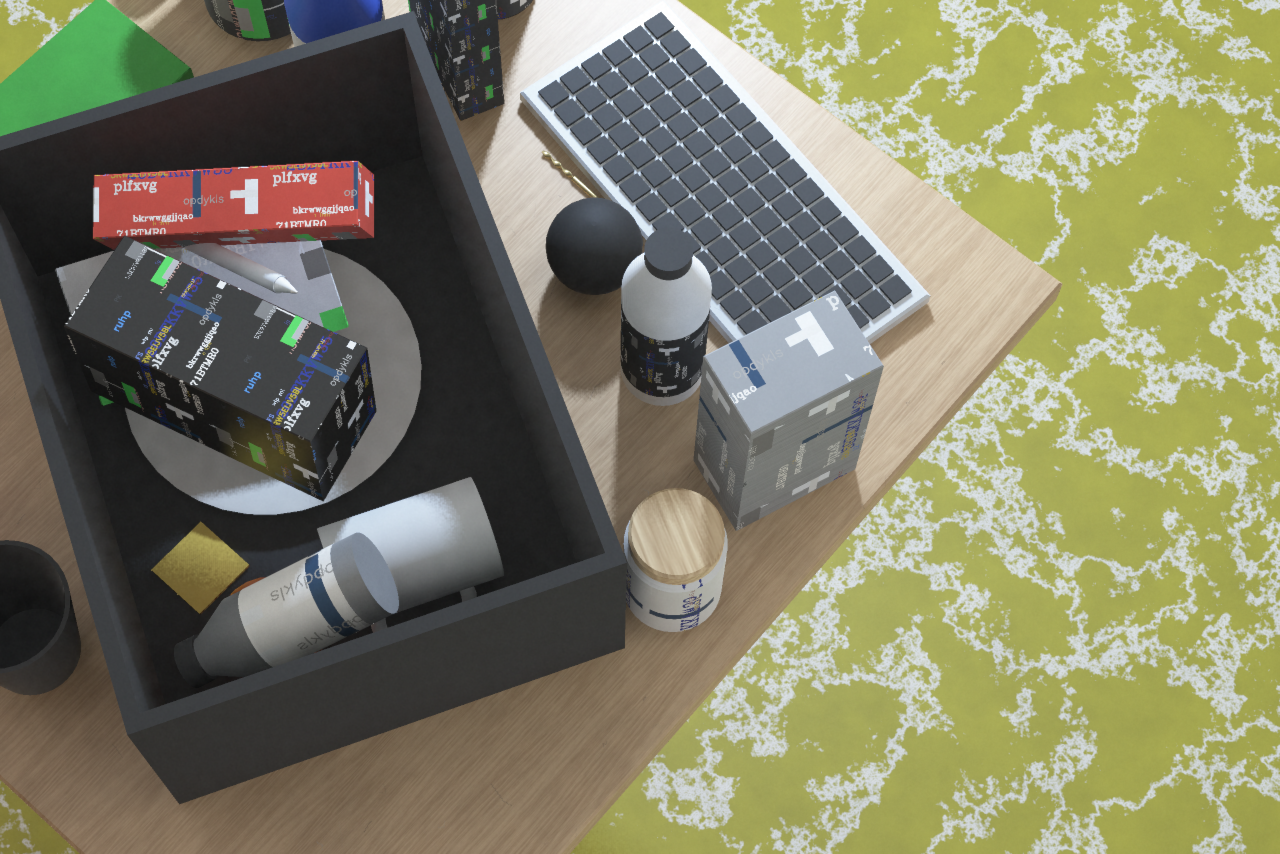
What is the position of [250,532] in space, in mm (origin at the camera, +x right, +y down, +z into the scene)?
(-258, 70, 1507)

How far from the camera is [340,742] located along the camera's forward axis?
4.740ft

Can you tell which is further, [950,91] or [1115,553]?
[950,91]

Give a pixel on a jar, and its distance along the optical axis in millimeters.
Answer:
[674,559], 1394 millimeters

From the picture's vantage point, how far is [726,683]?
2300mm

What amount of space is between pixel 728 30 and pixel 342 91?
3.783 feet

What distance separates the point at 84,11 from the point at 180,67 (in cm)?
8.6

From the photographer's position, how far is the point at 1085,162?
253.6 centimetres

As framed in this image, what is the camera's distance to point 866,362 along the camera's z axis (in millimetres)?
1376

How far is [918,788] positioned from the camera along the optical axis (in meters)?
2.261

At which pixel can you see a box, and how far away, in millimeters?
(235,205), 1414 millimeters

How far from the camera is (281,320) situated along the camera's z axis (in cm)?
136.5

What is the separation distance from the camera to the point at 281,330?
1.362m

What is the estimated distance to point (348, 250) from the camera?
1.588m

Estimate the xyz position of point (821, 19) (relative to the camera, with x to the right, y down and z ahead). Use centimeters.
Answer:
(20.7, -46.6, 260.3)

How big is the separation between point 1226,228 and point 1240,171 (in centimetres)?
7.5

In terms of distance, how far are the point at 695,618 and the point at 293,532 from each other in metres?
0.274

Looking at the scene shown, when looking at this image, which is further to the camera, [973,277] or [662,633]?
[973,277]

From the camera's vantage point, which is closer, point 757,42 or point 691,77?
point 691,77
